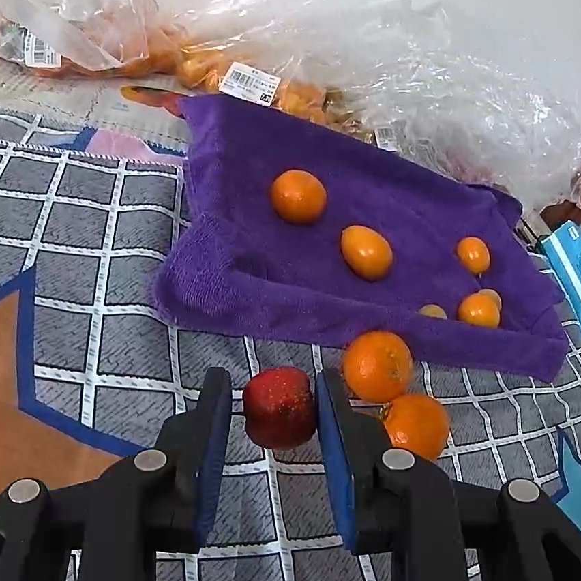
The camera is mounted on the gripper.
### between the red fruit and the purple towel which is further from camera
The purple towel

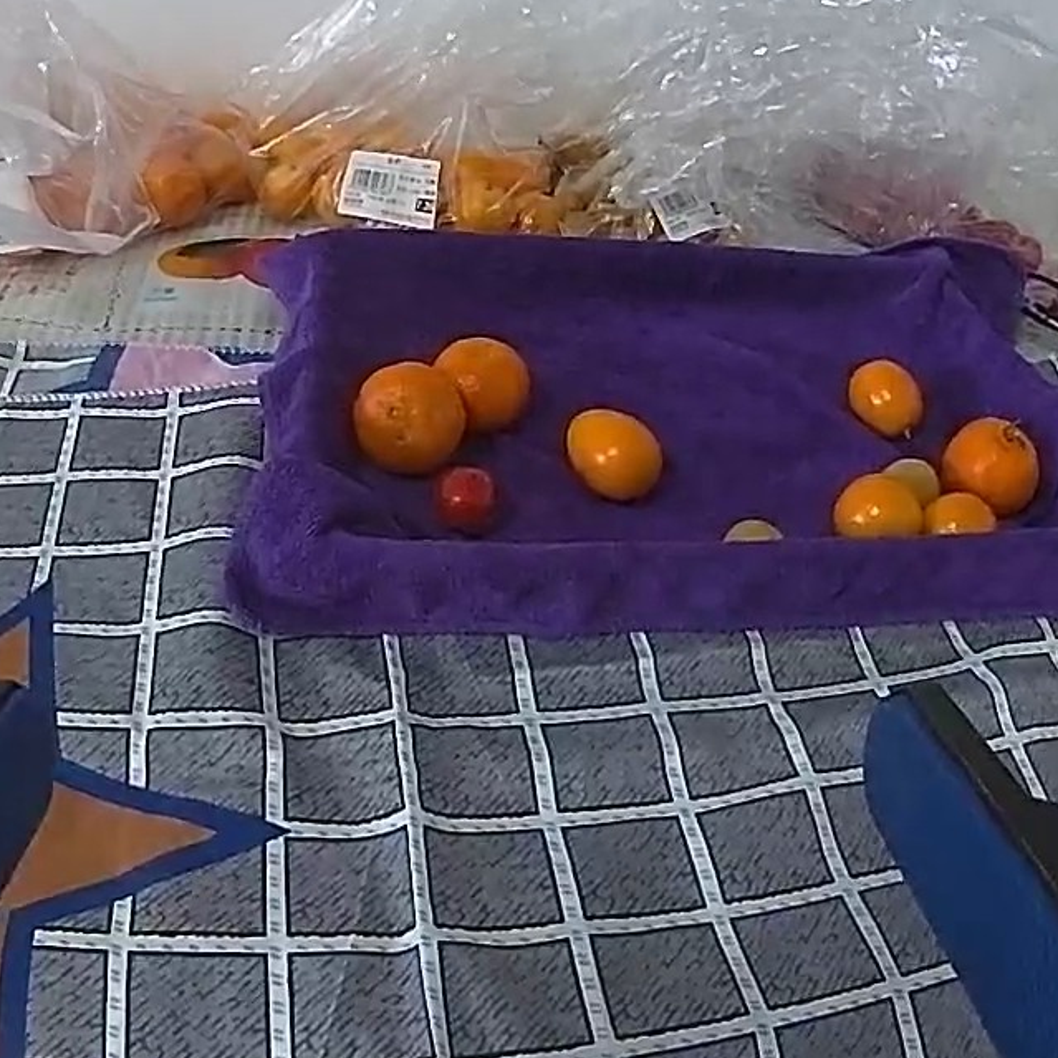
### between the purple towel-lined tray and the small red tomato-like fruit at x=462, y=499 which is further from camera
The purple towel-lined tray

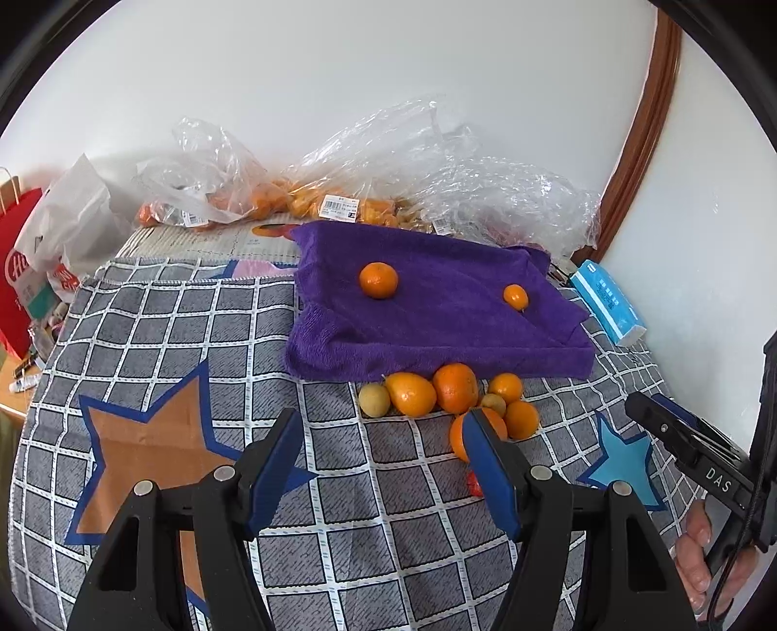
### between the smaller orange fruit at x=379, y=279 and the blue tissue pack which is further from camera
The blue tissue pack

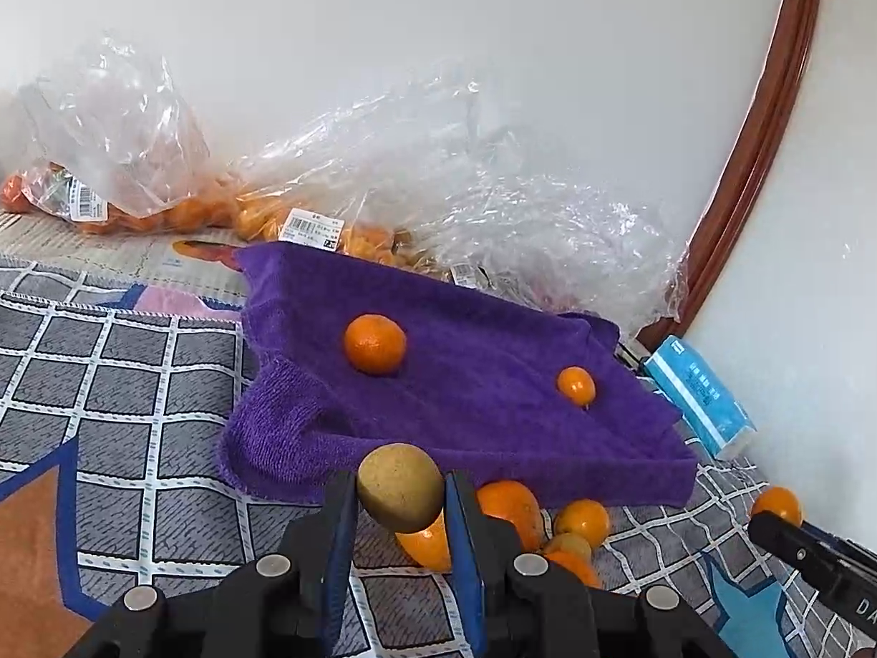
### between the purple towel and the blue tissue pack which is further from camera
The blue tissue pack

